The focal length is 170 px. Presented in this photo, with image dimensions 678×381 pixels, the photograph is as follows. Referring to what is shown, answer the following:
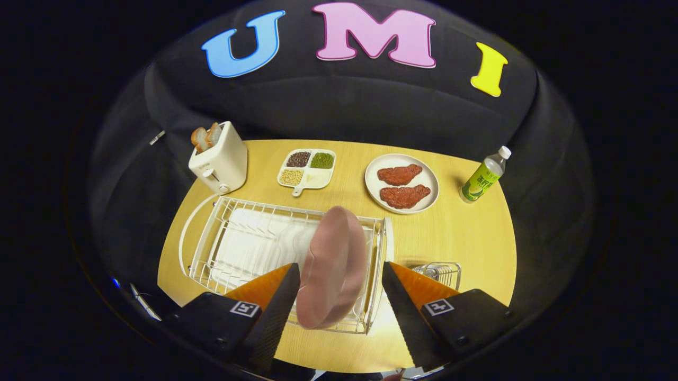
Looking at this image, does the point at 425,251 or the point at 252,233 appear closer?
the point at 425,251

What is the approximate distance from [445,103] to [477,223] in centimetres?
44.6

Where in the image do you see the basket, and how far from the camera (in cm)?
(442, 274), 27.6 cm

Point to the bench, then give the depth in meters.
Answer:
[455, 232], 0.364 meters

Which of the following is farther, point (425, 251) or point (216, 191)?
point (216, 191)

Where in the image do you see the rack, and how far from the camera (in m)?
(222, 249), 0.354 m

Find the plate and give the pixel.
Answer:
[333,267]

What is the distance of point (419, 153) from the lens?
0.546m

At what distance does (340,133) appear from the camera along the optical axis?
609 millimetres

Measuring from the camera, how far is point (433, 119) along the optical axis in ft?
1.619

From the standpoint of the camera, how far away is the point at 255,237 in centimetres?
37.6

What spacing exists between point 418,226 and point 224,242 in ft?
1.630

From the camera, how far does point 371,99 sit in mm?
466

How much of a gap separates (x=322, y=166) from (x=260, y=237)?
0.291 metres

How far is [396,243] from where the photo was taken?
364 millimetres

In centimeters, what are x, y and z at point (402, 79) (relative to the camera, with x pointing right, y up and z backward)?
(17.7, 40.9, -38.2)

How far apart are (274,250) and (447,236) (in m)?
0.412

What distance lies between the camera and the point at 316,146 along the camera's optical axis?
58.4cm

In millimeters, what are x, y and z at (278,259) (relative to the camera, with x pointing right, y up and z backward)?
(-145, -157, -345)

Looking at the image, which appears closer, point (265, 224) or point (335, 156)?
point (265, 224)

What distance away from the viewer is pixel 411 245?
0.356 meters
